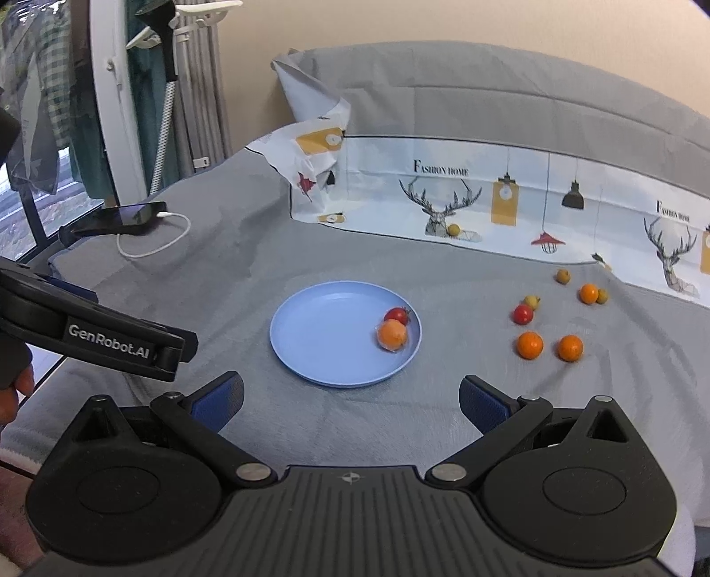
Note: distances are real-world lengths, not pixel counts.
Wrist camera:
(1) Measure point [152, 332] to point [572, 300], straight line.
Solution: 58.4 cm
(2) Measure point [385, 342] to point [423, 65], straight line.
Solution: 62.3 cm
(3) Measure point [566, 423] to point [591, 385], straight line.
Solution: 37.2 cm
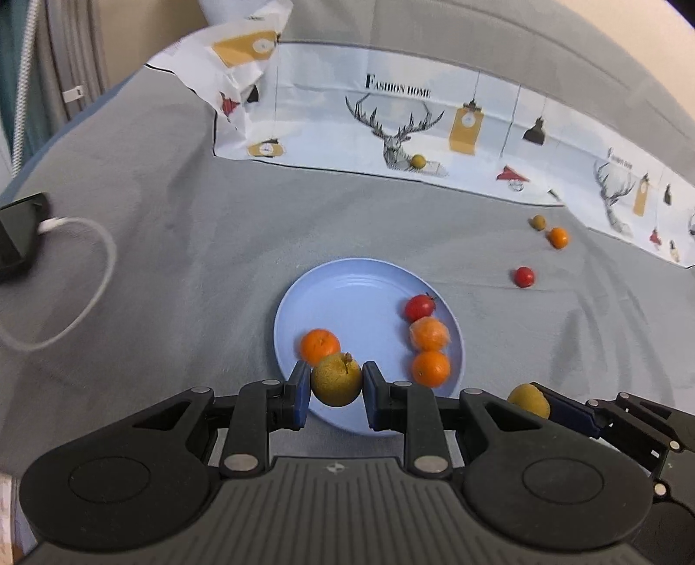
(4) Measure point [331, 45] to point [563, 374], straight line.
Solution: 62.5 cm
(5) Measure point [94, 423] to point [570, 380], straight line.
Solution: 49.7 cm
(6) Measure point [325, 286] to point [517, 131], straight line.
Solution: 54.6 cm
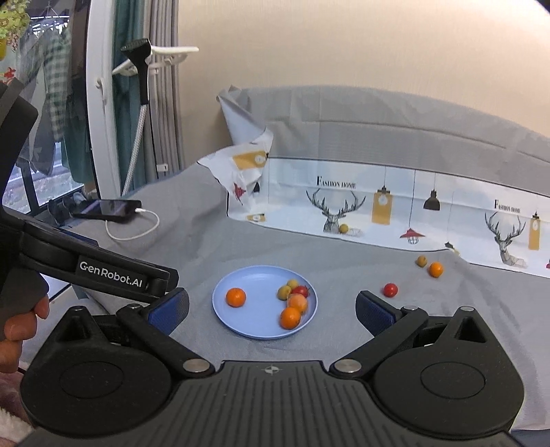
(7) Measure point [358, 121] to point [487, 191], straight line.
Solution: 47.7 cm
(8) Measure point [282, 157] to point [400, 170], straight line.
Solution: 38.2 cm
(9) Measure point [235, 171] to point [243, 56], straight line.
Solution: 54.6 cm
